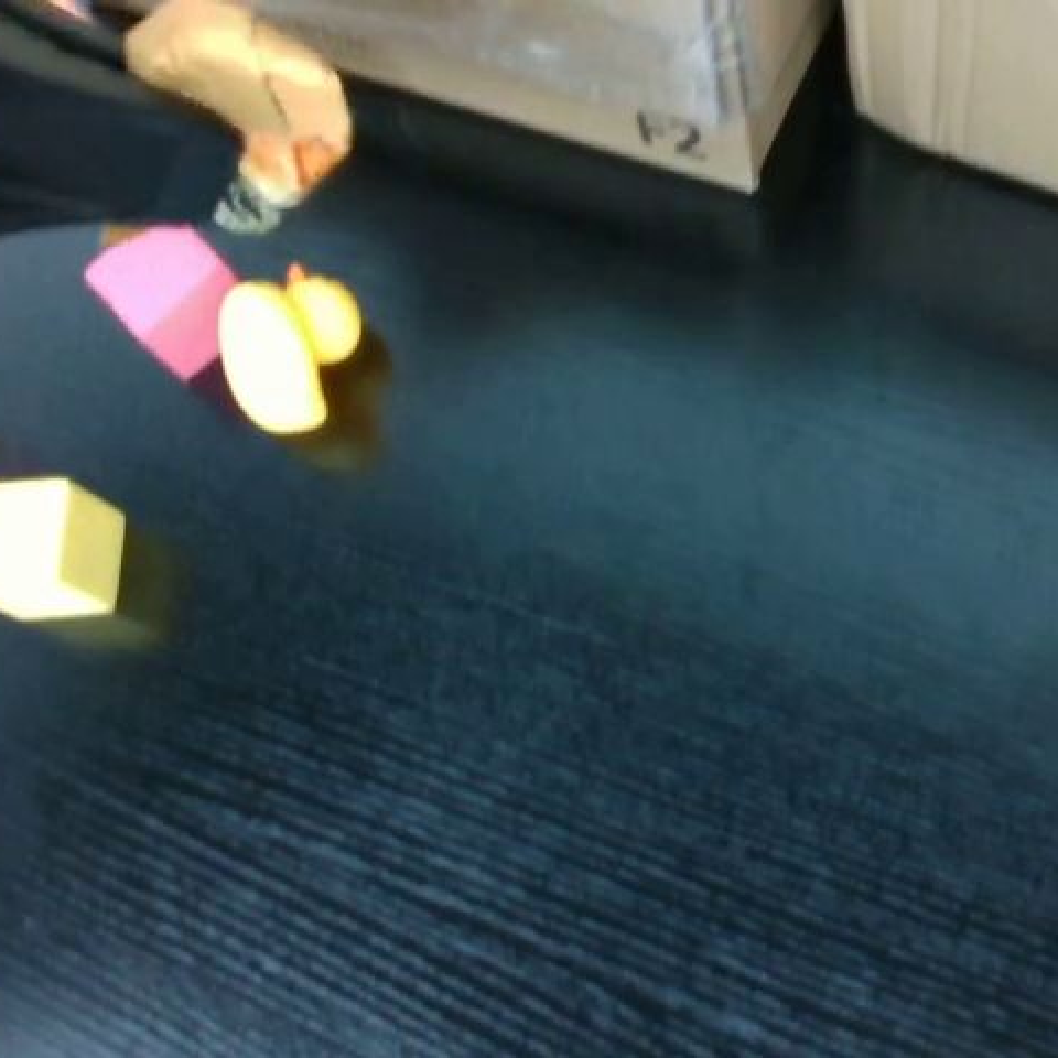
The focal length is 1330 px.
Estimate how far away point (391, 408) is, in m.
0.458
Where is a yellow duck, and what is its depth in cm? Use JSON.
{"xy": [285, 331], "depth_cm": 44.1}
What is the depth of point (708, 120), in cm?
42.0
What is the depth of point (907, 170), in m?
0.457
